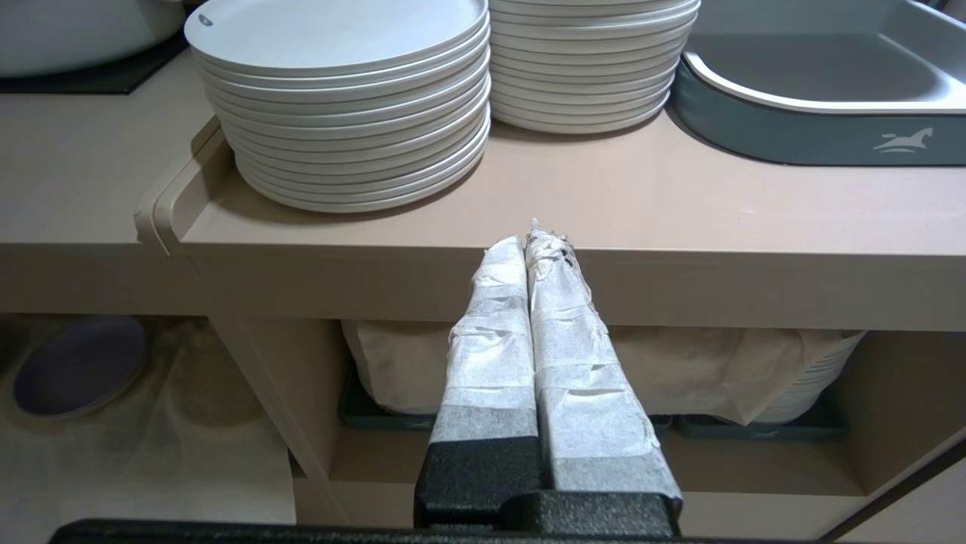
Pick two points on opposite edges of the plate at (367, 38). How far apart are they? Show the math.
Physical size: about 19.7 cm
Edges: (187, 38), (468, 38)
Size in the image = 468 - 187 = 281 px
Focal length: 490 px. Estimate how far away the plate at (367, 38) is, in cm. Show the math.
Distance = focal length * physical size / size in the image = 490 * 19.7 / 281 = 34.4 cm
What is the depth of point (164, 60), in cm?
61.8
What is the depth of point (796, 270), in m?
0.37
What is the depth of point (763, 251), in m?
0.36
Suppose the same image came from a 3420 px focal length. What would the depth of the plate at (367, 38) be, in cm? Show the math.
Distance = focal length * physical size / size in the image = 3420 * 19.7 / 281 = 239.8 cm
